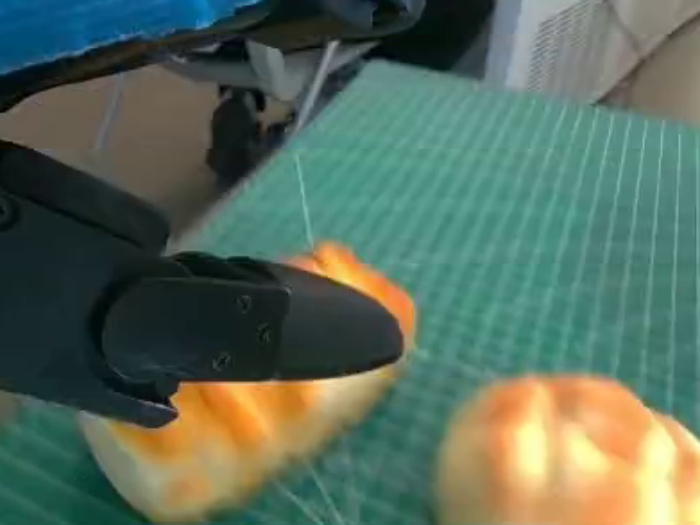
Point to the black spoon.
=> no black spoon in this image
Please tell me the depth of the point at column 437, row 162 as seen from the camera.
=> about 36.1 cm
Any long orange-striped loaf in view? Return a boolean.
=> true
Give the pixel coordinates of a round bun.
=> column 598, row 511
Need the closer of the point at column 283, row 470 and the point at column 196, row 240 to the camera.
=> the point at column 283, row 470
